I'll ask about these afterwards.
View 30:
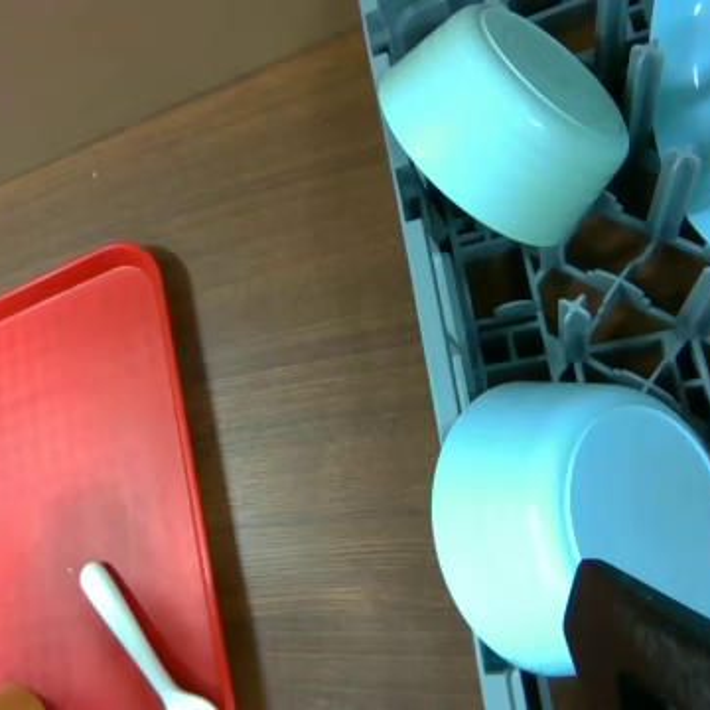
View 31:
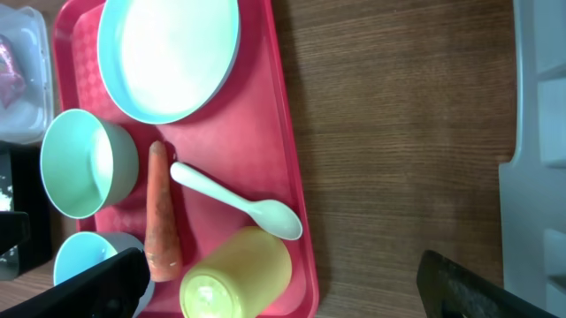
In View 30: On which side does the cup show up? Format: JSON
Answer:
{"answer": "right"}
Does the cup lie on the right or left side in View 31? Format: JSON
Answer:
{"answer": "left"}
